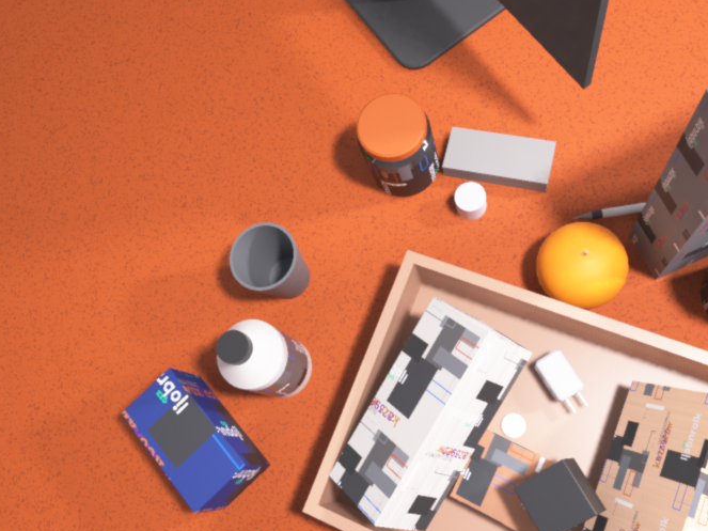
What's the length of the vector from the jar near [397, 144] to the spot at [704, 302]?
A. 12.9 inches
B. 52.7 inches
C. 26.1 inches
D. 6.4 inches
Answer:
A.
What's the length of the vector from the box near [195, 440] to the cube near [560, 498]?
A. 23.7 inches
B. 13.2 inches
C. 7.3 inches
Answer:
B.
What's the length of the vector from the cylinder near [470, 201] to the spot at [344, 519]?
A. 13.2 inches
B. 27.8 inches
C. 6.2 inches
D. 3.0 inches
Answer:
A.
